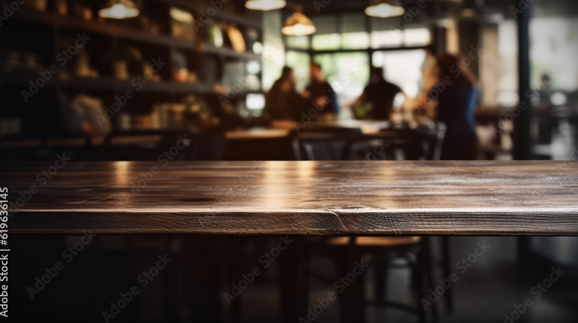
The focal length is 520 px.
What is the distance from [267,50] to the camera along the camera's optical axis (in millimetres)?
4692

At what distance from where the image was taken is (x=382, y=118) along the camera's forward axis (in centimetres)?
435

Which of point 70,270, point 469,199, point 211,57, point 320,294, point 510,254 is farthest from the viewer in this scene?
point 211,57

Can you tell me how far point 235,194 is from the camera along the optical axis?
781 mm

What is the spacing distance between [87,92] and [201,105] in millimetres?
966

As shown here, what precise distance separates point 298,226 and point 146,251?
107cm

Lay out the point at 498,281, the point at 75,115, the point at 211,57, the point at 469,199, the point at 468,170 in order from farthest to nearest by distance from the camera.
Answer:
the point at 211,57 → the point at 75,115 → the point at 498,281 → the point at 468,170 → the point at 469,199

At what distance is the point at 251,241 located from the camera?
1.97 meters

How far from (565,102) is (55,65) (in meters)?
4.19

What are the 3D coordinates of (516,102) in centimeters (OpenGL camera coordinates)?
(178, 47, -405)

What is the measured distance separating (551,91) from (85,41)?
13.0 feet

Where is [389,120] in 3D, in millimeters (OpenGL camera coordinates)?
(840, 339, -4323)

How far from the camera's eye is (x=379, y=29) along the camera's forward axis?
4.65 meters

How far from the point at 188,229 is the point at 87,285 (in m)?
0.94

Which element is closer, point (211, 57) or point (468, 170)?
point (468, 170)

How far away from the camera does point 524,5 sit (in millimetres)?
3663

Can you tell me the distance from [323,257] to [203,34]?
3.09 meters

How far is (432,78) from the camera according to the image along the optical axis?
431 cm

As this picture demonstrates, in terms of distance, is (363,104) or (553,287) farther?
(363,104)

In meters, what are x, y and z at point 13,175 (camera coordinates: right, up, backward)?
(-0.55, -0.03, -1.04)

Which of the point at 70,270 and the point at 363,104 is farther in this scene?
the point at 363,104

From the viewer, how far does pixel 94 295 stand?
145 centimetres

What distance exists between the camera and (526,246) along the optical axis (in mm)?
2861
